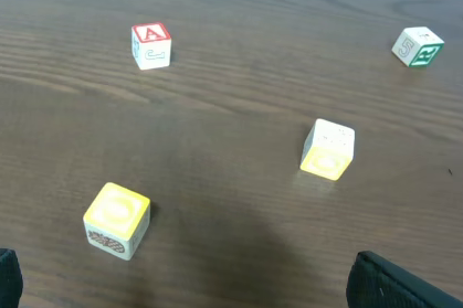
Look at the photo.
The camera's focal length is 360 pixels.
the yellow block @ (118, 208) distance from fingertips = 11.9 cm.
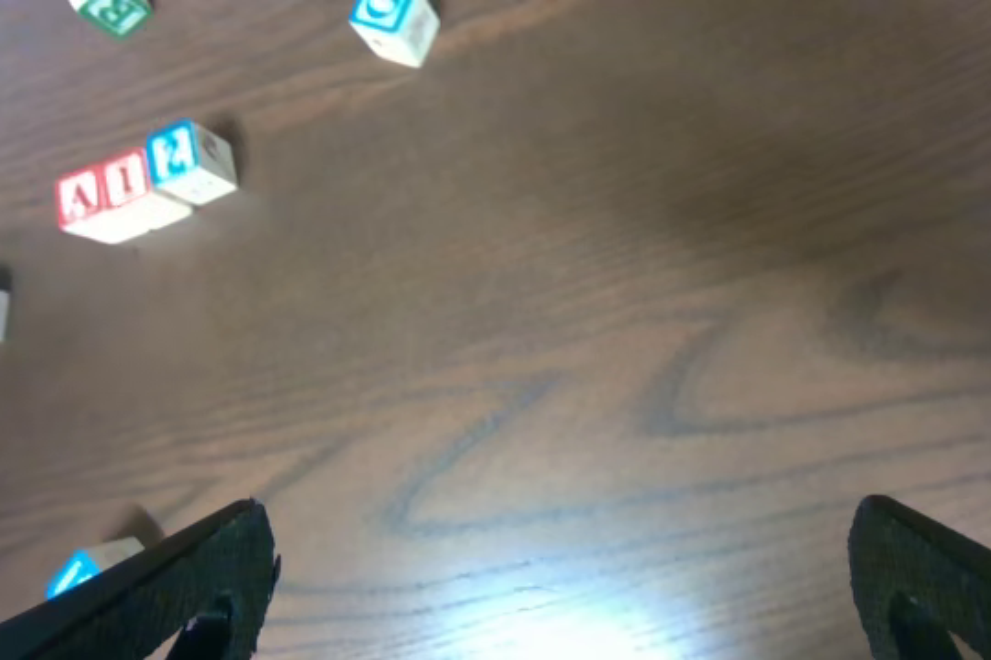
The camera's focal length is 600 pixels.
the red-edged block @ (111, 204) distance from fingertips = 33.8 cm.
